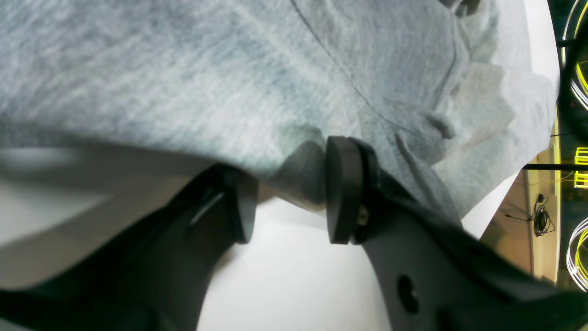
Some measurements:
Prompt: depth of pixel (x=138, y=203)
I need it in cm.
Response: 8.4

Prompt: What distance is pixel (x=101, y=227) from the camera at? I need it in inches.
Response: 3.2

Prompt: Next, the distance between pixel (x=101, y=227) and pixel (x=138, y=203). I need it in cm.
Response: 1.4

